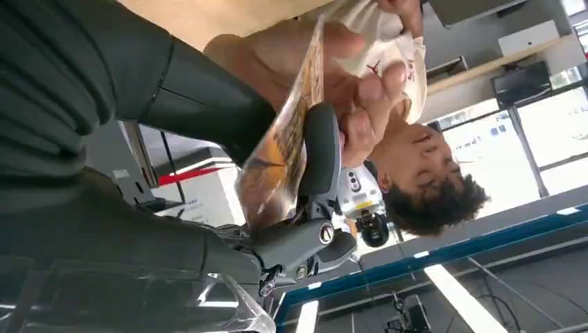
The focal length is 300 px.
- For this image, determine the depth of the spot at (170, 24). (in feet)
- Approximately 1.8 feet
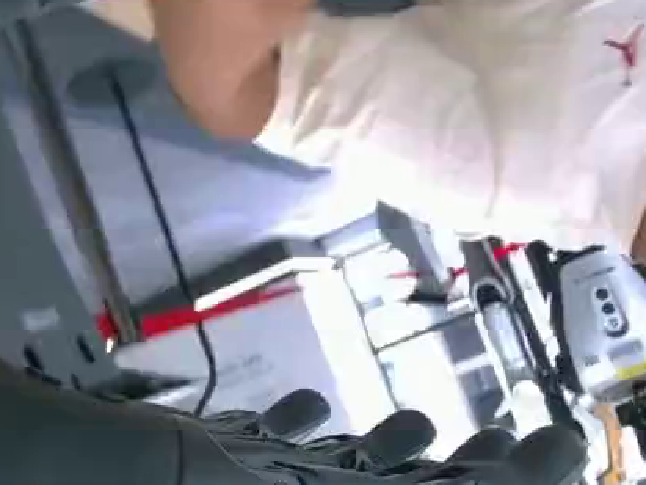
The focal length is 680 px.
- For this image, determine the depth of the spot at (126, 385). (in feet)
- Approximately 3.7 feet
